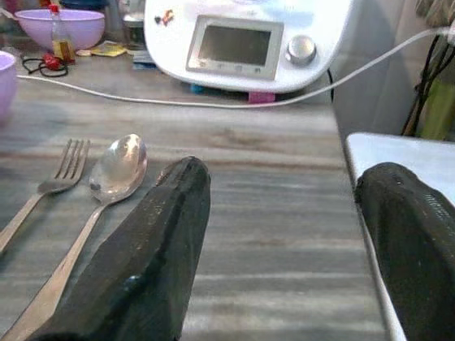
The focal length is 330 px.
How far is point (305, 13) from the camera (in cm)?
44.3
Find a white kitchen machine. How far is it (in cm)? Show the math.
Location: (248, 28)
Edge pixels: (145, 29), (344, 29)
Size in the image = 344 - 145 = 199 px
Real size: about 28.1 cm
Depth = focal length * real size / size in the image = 330 * 28.1 / 199 = 46.6 cm
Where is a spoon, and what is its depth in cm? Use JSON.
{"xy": [118, 173], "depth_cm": 26.2}
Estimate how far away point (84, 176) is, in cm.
25.7
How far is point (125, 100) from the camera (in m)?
0.414
